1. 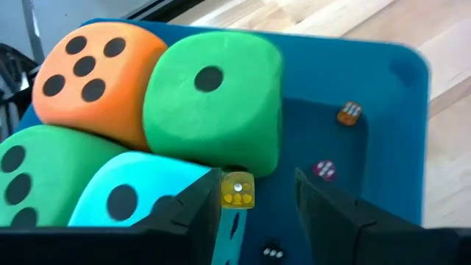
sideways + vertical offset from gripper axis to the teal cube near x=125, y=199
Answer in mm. Shift 66 mm to the left and 15 mm down.
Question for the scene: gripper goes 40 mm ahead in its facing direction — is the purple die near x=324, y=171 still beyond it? yes
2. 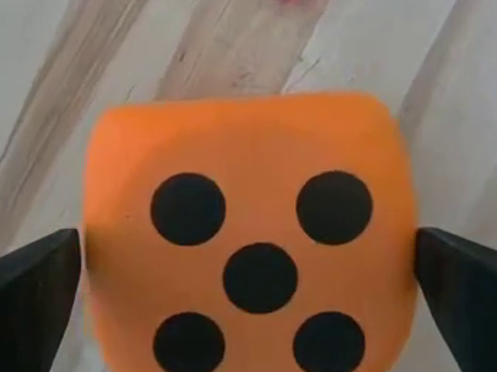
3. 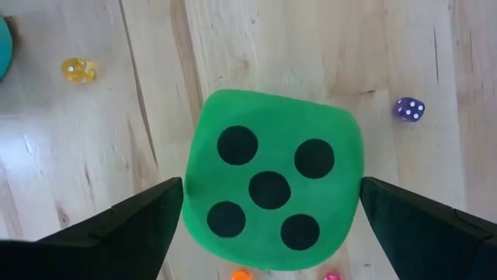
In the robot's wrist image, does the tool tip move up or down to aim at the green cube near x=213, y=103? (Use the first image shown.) Looks like up.
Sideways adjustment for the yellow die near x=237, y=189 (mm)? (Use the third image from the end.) Close to 10 mm to the left.
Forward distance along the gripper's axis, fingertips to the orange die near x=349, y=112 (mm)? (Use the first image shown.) About 83 mm.
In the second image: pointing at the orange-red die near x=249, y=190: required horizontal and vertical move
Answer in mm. The offset is 1 mm to the left and 14 mm up.
